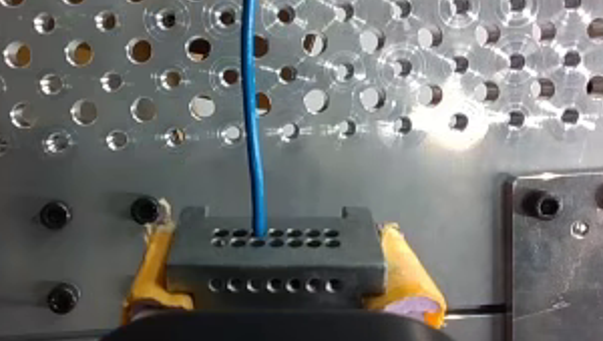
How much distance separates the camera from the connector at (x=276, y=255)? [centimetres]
11.3 centimetres
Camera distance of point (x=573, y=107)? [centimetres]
22.3 centimetres
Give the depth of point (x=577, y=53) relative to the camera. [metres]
0.220 metres
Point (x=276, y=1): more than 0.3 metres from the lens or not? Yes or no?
no
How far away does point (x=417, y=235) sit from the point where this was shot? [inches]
8.8 inches
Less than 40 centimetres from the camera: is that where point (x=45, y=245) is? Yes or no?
yes
